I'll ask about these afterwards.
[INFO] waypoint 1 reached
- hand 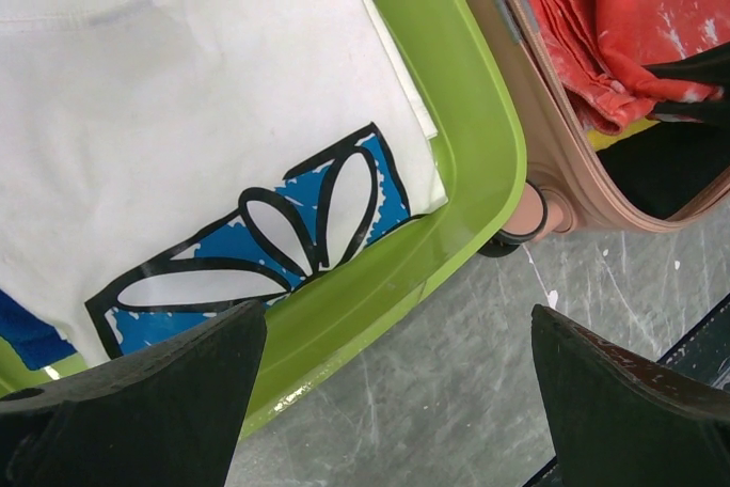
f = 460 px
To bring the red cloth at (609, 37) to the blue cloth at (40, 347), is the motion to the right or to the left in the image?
Left
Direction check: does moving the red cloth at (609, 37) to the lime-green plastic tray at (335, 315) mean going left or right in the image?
Left
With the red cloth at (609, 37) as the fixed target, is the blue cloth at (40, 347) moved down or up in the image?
Up
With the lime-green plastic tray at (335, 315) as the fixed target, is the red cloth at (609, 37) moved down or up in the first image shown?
Down
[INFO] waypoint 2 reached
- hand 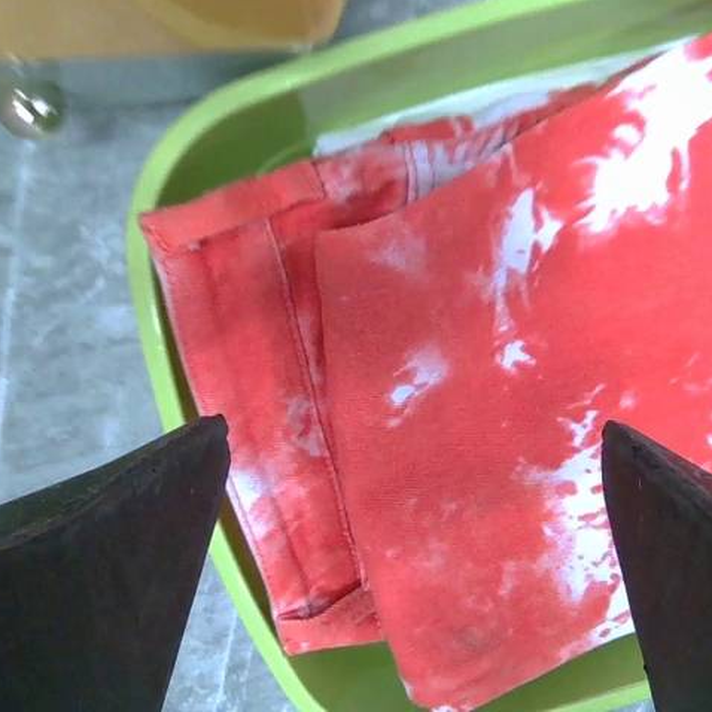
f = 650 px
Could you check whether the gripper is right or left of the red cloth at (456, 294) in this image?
Left
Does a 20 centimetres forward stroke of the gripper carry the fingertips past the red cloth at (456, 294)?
Yes
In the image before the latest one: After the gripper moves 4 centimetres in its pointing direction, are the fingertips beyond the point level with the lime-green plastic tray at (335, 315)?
No
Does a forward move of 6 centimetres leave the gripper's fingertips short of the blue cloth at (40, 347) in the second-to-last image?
No
